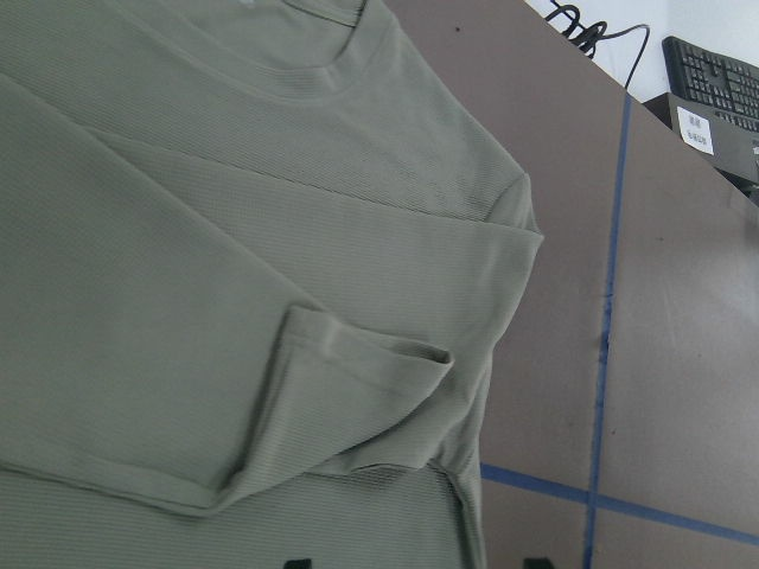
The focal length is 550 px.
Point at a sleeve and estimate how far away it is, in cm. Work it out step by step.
Position in the image: (174, 378)
Edge pixels: (63, 482), (219, 230)
Span in the image = sqrt((219 - 63)**2 + (482 - 230)**2) = 296 px
True span ~ 13.8 cm
Depth = focal length * true span / span in the image = 550 * 13.8 / 296 = 25.6 cm
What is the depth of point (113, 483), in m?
0.246
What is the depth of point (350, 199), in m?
0.347
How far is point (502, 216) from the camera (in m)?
0.418
